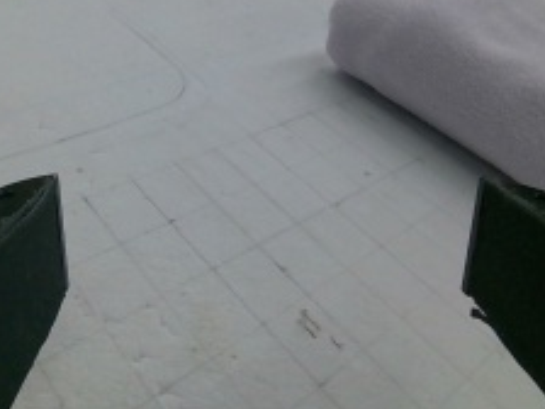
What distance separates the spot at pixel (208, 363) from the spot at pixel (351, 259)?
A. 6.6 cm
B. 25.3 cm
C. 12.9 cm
A. 6.6 cm
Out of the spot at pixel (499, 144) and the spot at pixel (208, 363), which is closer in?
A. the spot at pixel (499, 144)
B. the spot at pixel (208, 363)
B. the spot at pixel (208, 363)
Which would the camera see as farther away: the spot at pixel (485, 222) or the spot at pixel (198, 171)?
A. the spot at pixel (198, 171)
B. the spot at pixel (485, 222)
A. the spot at pixel (198, 171)
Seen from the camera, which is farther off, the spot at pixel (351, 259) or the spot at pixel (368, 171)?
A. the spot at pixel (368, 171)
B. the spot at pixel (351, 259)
A. the spot at pixel (368, 171)
